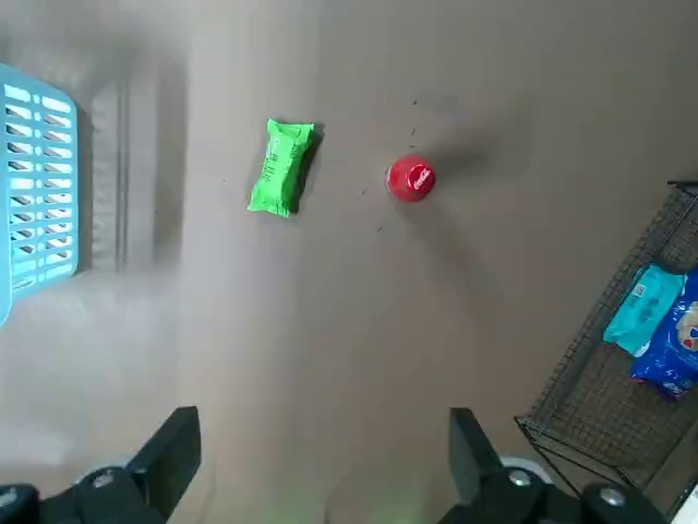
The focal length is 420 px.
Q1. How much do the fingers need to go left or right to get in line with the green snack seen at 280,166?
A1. About 8.1 centimeters left, I think.

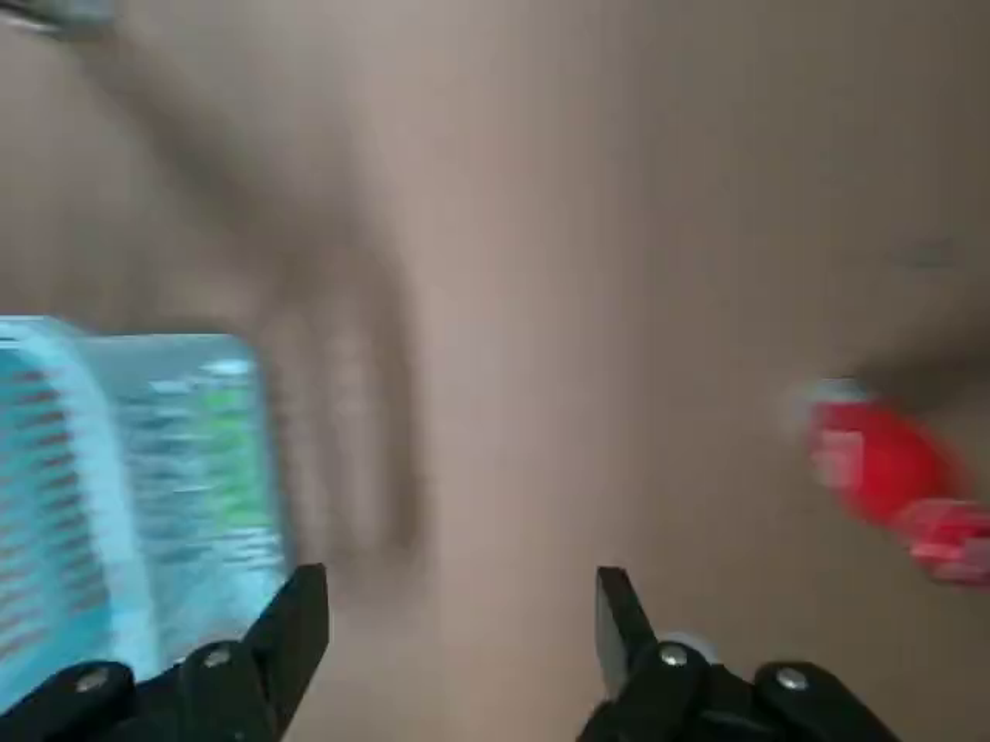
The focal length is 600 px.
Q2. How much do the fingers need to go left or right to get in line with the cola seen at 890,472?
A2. About 18.4 centimeters right, I think.

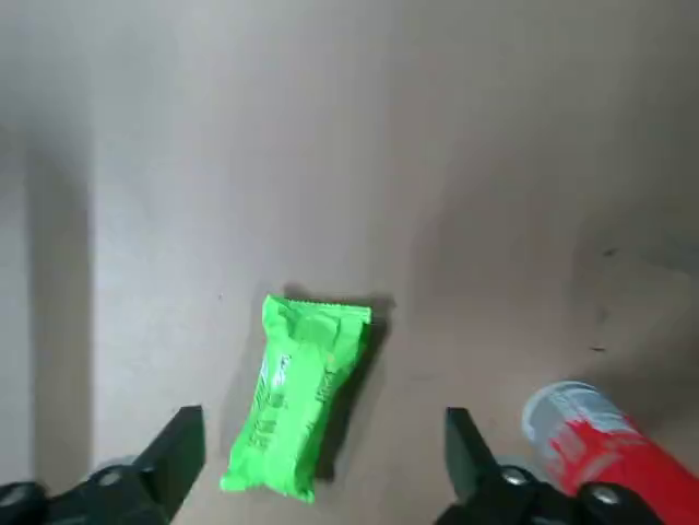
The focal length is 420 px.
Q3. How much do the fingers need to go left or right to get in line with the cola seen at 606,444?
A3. About 12.4 centimeters right, I think.

